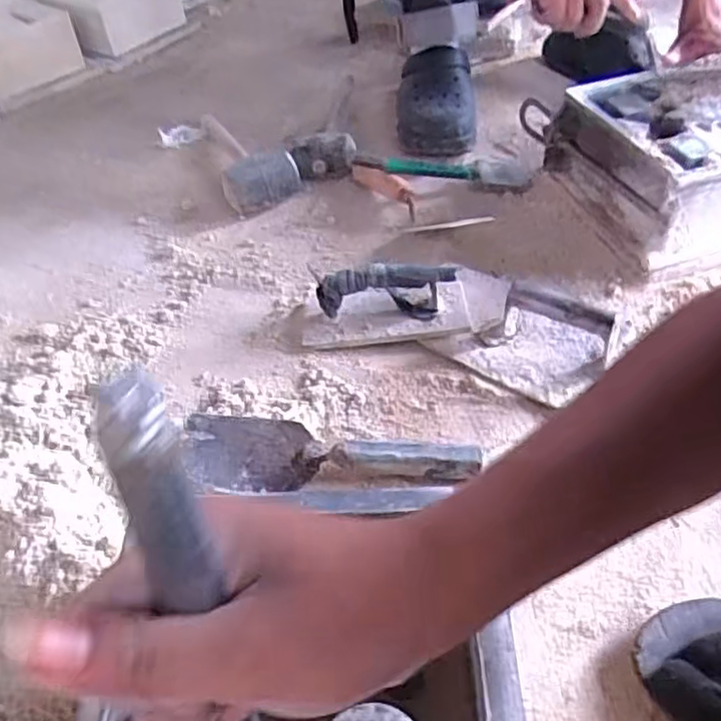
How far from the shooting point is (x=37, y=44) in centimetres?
109.3

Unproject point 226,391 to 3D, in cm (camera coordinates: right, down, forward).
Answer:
(-13.5, 3.1, 67.8)

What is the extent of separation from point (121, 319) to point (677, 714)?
651 millimetres

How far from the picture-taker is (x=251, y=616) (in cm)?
18.5

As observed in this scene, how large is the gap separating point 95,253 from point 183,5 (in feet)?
2.437

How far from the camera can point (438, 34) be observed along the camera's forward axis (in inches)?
37.66

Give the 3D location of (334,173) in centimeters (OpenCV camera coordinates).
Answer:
(-3.6, -26.6, 95.4)

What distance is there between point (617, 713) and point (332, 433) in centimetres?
32.1

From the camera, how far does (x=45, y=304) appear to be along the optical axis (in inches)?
31.05

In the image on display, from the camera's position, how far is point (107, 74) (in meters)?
1.203

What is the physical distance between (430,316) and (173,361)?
28.1 cm

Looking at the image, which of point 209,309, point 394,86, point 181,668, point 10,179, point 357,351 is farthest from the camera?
point 394,86

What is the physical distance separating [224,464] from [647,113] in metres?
0.648

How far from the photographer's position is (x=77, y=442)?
0.617 metres

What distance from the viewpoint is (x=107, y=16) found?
138.4 centimetres

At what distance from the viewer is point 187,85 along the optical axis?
1262 millimetres

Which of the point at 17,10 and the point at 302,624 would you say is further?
the point at 17,10

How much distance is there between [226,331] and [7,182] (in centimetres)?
47.8

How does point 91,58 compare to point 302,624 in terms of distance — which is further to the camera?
point 91,58

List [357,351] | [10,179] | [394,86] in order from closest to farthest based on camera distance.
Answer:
[357,351] < [10,179] < [394,86]

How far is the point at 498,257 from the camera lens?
32.19 inches

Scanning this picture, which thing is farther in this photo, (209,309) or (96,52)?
(96,52)

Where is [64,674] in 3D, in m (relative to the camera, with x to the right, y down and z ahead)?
(-0.074, 0.078, 0.167)
